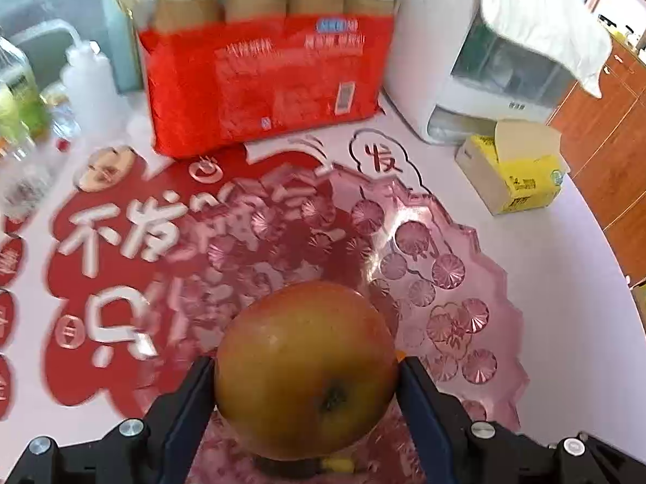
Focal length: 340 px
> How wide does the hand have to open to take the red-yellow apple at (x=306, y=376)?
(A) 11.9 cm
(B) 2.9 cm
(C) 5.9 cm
C
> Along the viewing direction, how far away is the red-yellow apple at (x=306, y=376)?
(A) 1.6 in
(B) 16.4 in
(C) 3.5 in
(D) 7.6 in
C
